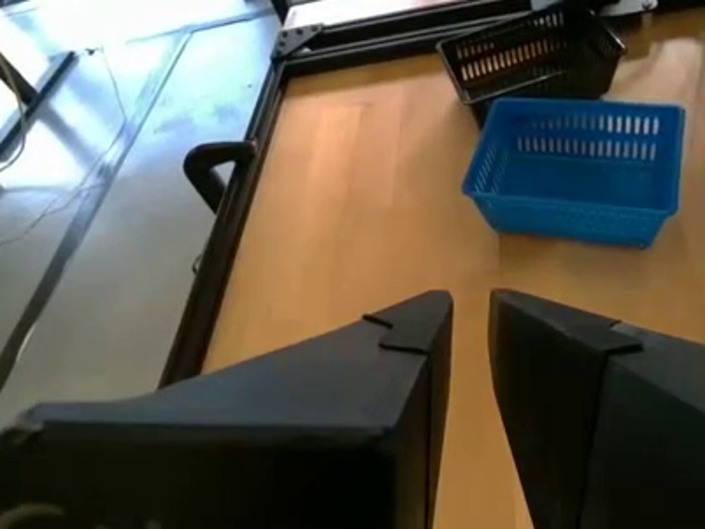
Right now, the bright blue basket at (572, 177) is 42.5 cm from the gripper tips.
